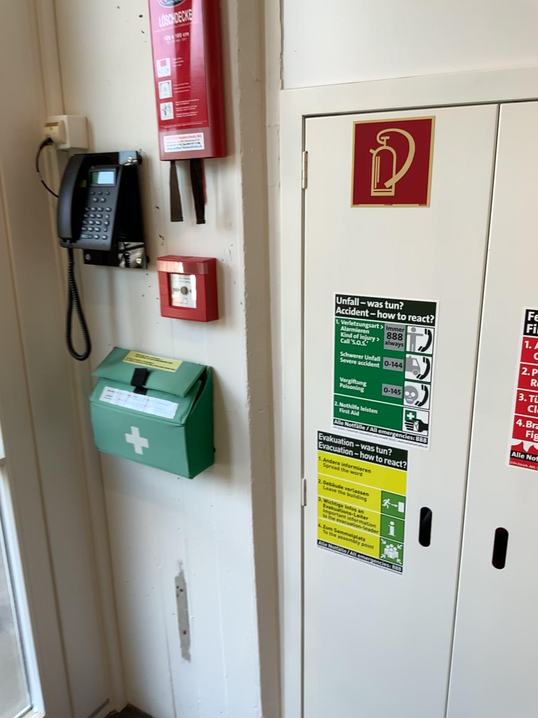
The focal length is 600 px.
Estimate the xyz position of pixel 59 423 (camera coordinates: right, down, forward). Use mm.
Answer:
(-537, 186, 1540)

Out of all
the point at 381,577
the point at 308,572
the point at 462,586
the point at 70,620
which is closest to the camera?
the point at 462,586

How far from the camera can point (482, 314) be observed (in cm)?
104

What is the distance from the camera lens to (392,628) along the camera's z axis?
131 cm

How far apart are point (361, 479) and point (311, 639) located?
0.48 m

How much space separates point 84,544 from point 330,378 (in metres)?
0.92

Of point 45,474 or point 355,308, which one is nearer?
point 355,308

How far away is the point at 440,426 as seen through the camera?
44.5 inches

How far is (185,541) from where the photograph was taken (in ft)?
5.10

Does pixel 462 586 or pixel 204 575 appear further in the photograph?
pixel 204 575

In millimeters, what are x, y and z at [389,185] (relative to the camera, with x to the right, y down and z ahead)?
(218, -297, 1072)

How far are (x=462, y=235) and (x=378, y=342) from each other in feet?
0.83

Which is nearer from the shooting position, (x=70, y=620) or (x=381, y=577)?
(x=381, y=577)

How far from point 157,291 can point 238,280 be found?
24cm

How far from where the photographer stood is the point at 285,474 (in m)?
1.36

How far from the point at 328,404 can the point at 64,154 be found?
855mm

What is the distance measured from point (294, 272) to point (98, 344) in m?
0.61

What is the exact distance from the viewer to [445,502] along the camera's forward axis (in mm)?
1165

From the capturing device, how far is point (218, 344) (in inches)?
52.5

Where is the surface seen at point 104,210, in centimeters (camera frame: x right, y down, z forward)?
(-36, -31, 131)

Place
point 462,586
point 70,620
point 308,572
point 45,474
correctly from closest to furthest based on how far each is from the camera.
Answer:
point 462,586 → point 308,572 → point 45,474 → point 70,620

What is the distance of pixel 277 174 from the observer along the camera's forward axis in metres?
1.19

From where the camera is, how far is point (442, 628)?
48.9 inches
